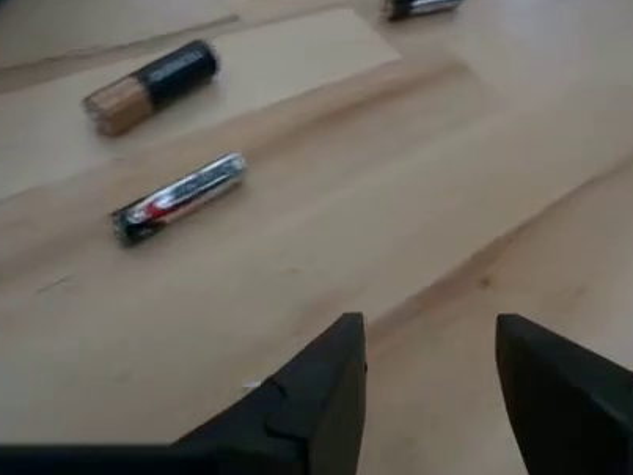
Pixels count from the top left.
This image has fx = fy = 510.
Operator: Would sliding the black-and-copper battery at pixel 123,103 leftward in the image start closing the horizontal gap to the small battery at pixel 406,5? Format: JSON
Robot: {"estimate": "no"}
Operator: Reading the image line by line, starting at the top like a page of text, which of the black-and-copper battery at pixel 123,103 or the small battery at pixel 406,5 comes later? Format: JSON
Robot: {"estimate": "the black-and-copper battery"}
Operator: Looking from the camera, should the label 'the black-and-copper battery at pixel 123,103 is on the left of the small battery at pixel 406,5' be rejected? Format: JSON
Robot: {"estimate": "no"}
